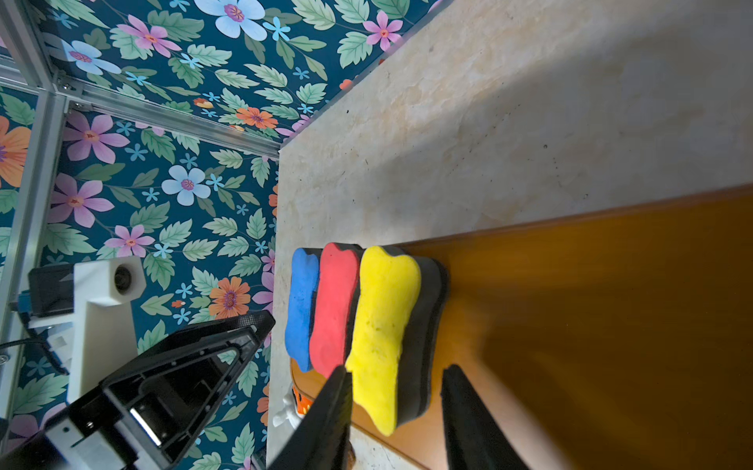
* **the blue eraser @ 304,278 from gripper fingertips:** 0.096m
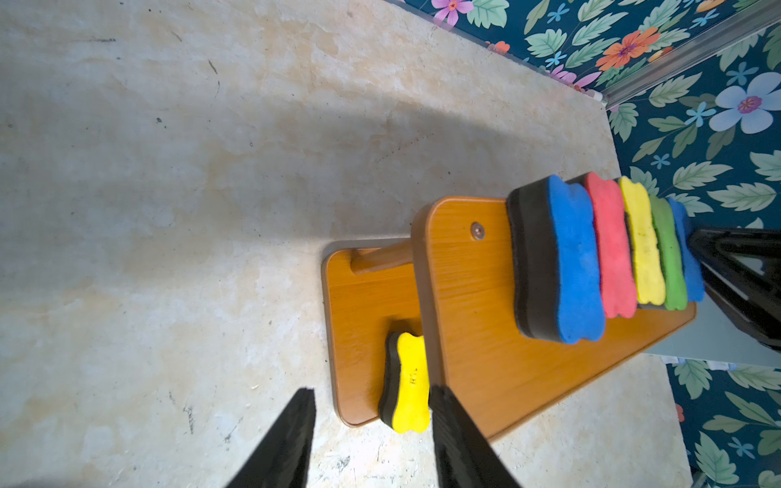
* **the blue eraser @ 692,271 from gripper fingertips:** 0.230m
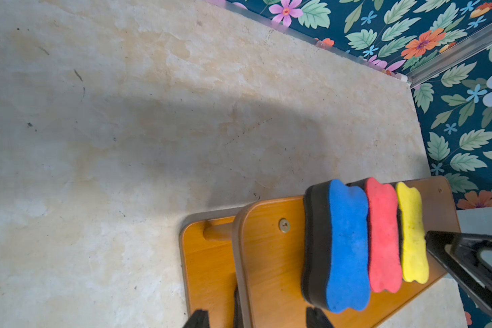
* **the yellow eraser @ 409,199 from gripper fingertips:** 0.153m
